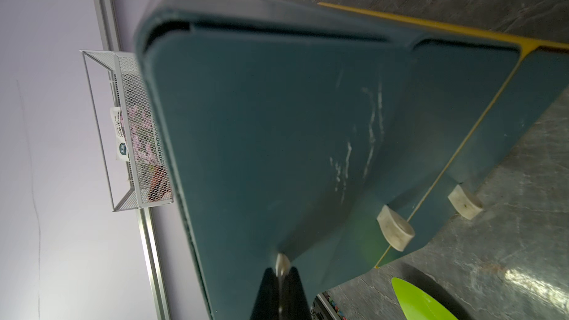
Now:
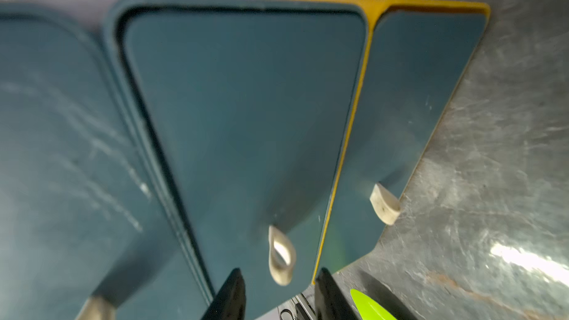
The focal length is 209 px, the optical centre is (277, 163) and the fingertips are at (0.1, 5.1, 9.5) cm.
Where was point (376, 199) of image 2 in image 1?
[457, 197]
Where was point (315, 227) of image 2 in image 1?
[407, 212]
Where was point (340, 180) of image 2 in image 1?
[441, 177]
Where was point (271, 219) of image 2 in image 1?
[387, 201]
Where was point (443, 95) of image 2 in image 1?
[536, 115]
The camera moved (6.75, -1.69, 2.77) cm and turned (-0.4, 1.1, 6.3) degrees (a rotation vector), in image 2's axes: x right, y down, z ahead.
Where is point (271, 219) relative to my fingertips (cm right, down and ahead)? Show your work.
Match in image 1: (387, 201)
Lens distortion: small
Without the rotation = (387, 201) rotated by (0.4, -1.1, -6.3) degrees = (385, 187)
Parallax in x = 385 - 271 = 114 px
Pixels from centre = 385 - 277 = 108 px
Depth = (focal length × move right - pixels from centre × move ahead) / parallax = (209 × 6.75 - 108 × 2.77) / 114 = (1410.75 - 299.16) / 114 = 1111.59 / 114 = 9.8 cm
Right of the camera = (x - centre x) × depth / focal length = (271 - 277) × 9.8 / 209 = -0.3 cm
Down from the camera = (y - centre y) × depth / focal length = (219 - 163) × 9.8 / 209 = 2.6 cm
From the fingertips = (right, down, depth) - fingertips = (-0.3, 2.6, 9.8) - (0.1, 5.1, 9.5) = (-0.4, -2.5, 0.3) cm
Between the fingers? no
